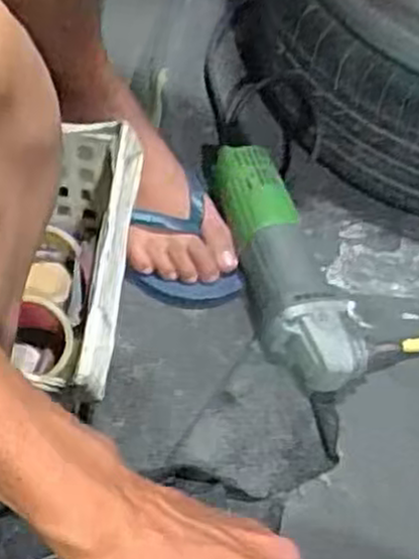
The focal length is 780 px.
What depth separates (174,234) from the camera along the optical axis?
73.0 cm

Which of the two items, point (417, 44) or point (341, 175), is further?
point (341, 175)

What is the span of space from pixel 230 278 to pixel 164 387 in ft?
0.395

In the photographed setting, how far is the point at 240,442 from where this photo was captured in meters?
0.651

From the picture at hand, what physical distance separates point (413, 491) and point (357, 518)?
5.6 cm

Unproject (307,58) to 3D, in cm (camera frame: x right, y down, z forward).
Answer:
(9.0, -20.3, 77.4)

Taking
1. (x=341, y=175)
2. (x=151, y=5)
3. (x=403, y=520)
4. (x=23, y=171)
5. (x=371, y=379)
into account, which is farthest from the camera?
(x=151, y=5)

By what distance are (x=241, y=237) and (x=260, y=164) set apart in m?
0.076

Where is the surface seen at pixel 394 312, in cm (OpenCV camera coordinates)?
(17.2, 3.3, 74.7)

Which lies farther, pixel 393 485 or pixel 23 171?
pixel 393 485

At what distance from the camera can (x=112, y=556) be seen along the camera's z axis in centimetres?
28.6

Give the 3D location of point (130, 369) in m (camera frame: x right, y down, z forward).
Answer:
(-0.070, 0.080, 0.687)

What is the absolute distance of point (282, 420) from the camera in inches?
26.09

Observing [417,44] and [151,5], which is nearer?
[417,44]

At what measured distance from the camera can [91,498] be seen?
0.287m

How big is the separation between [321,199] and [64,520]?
590mm

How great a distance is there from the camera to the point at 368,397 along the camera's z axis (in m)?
0.694

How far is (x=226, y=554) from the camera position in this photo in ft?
1.001

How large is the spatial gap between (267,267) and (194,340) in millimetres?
92

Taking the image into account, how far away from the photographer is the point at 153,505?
30.2 centimetres

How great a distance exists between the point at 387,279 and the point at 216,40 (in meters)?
0.361

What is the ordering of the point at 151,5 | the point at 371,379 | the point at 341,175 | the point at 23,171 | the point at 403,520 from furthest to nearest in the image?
the point at 151,5 > the point at 341,175 > the point at 371,379 > the point at 403,520 > the point at 23,171

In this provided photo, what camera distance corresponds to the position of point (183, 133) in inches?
34.01
